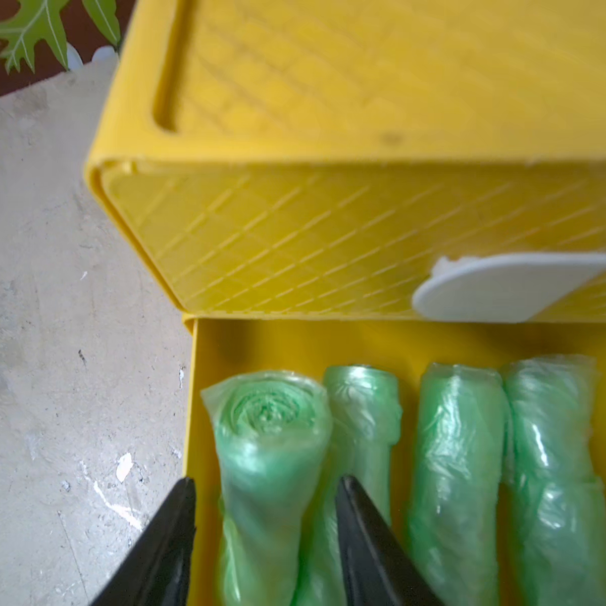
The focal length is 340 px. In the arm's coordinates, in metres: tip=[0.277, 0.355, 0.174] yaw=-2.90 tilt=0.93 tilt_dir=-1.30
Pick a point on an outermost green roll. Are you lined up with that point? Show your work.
Outermost green roll: at (564, 552)
Where the gripper would land if lowered vertically: (272, 489)
Offset right in the picture: about 0.116 m
Offset up in the picture: about -0.017 m
Picture right, in the arm's axes = (cos(yaw), sin(yaw)) = (cos(-2.90), sin(-2.90)) = (-0.971, -0.239)
Picture up, in the arm's axes = (-sin(yaw), cos(yaw)) = (0.239, -0.971)
Move = offset right * picture right + offset up * picture up = 0.116 * (-0.971, -0.239) + (-0.017) * (0.239, -0.971) = (-0.117, -0.011) m
Goal = tip + move = (0.277, 0.355) + (-0.117, -0.011) = (0.160, 0.344) m
Length of the move = sqrt((-0.117)^2 + (-0.011)^2) = 0.118 m
Lined up (within 0.02 m)? 0.118 >= 0.02, so no
